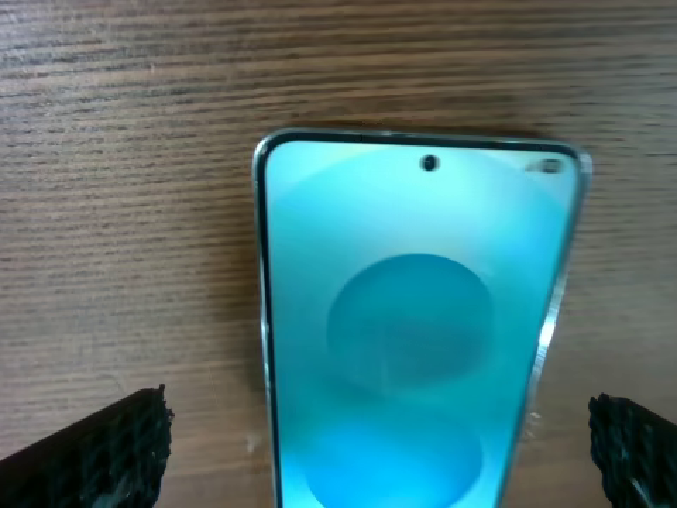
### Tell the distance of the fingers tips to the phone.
About 4.2 centimetres from the phone.

